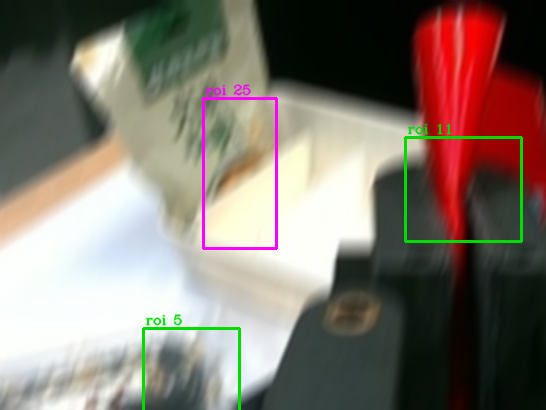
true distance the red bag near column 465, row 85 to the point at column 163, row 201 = 13.7 inches.
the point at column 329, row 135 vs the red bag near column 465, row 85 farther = The point at column 329, row 135.
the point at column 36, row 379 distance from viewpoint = 15.1 inches.
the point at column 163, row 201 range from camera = 17.0 inches.
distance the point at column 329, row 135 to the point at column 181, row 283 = 6.1 inches.
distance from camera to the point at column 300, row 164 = 19.6 inches.
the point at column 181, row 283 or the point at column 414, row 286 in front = The point at column 414, row 286.
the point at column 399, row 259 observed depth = 3.2 inches.
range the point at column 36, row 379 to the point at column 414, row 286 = 13.8 inches.
